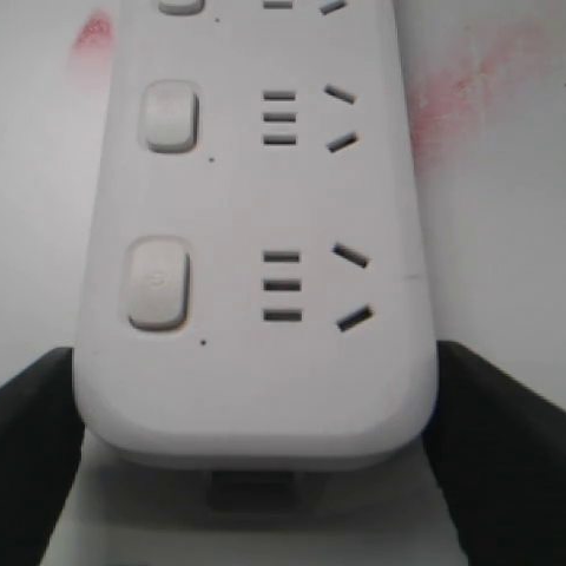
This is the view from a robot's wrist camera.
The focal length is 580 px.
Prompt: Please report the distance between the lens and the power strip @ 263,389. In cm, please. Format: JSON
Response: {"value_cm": 9.9}

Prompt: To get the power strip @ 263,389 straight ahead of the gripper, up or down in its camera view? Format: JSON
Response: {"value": "up"}

